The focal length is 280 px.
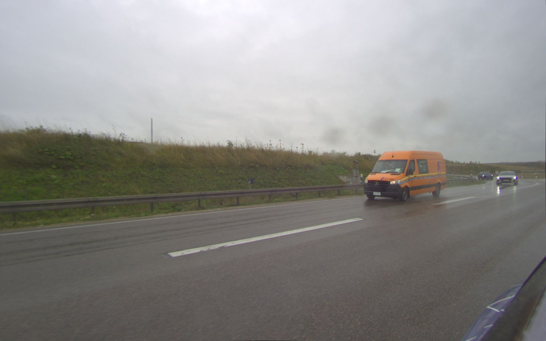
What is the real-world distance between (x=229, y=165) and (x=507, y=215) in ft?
45.7

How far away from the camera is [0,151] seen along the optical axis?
11.9 m

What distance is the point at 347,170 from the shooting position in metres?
26.2

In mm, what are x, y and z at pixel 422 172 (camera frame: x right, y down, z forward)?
(8187, 271, 15094)

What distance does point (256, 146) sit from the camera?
73.4 ft

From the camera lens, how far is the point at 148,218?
8.74m

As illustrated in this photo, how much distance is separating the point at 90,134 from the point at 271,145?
1297cm

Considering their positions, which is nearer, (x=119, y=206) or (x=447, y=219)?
(x=447, y=219)

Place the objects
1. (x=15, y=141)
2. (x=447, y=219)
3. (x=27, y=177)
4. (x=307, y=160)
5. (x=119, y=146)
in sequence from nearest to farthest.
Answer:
(x=447, y=219)
(x=27, y=177)
(x=15, y=141)
(x=119, y=146)
(x=307, y=160)

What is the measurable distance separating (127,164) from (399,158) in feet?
46.4

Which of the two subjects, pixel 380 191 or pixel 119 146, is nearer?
pixel 380 191

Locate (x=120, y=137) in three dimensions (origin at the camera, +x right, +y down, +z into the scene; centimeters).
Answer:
(-862, -168, 1632)

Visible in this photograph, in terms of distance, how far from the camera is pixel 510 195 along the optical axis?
626 inches

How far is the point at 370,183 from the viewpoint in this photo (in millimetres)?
14503

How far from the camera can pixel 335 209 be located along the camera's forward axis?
10.5 m

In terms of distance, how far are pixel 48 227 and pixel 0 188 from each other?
5.39 m

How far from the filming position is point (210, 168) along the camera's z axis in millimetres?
17376

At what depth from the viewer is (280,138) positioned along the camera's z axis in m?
24.3

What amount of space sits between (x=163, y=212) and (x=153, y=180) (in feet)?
14.8

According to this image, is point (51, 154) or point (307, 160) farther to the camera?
point (307, 160)

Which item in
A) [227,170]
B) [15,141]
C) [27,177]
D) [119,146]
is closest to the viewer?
[27,177]

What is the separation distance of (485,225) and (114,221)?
10240mm

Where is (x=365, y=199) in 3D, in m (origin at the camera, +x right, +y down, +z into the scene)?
(4.86, 1.57, 14.29)
